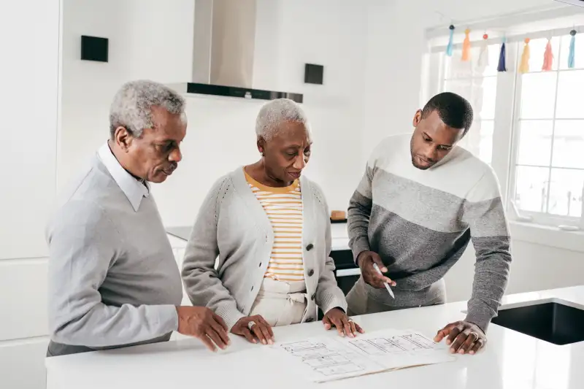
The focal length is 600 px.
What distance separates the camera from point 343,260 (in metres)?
3.39

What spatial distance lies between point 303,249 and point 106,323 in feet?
2.14

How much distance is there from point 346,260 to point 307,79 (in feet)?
4.39

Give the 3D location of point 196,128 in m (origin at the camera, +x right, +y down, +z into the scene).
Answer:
(-0.58, -0.40, 3.62)

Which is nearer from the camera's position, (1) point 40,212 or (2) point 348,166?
(1) point 40,212

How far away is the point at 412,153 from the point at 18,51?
1.71 m

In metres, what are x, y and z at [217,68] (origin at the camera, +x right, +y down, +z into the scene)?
(-0.42, -0.70, 3.33)

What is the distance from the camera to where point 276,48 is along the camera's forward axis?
12.9ft

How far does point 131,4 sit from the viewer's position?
331 centimetres

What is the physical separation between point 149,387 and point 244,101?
2.34m

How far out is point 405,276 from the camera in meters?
2.03

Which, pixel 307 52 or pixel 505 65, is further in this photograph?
pixel 307 52

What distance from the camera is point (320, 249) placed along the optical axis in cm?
184

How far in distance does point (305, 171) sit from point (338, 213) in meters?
0.39

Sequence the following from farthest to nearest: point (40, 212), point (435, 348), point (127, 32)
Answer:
point (127, 32) > point (40, 212) > point (435, 348)

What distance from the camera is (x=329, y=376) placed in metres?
1.35

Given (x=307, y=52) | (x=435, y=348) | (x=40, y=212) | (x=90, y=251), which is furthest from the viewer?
(x=307, y=52)

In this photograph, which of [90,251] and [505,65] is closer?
[90,251]

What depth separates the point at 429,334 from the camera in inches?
67.7

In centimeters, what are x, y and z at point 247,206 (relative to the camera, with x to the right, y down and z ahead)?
(-13, 4, 176)

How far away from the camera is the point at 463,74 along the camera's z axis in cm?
367

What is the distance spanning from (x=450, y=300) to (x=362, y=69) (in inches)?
68.5

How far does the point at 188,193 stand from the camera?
143 inches
